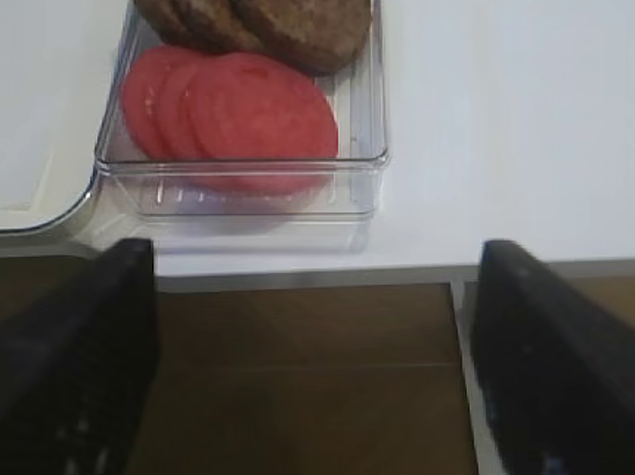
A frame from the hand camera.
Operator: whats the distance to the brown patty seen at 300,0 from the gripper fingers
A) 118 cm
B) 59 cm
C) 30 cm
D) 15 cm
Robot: C
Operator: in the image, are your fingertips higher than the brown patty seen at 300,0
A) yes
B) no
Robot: B
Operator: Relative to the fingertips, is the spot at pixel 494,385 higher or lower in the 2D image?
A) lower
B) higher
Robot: A
